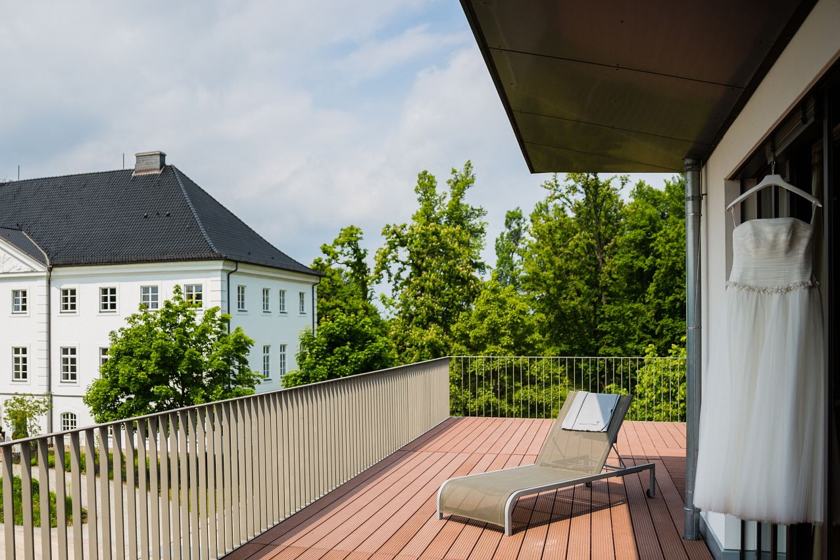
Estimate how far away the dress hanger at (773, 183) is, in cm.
305.1
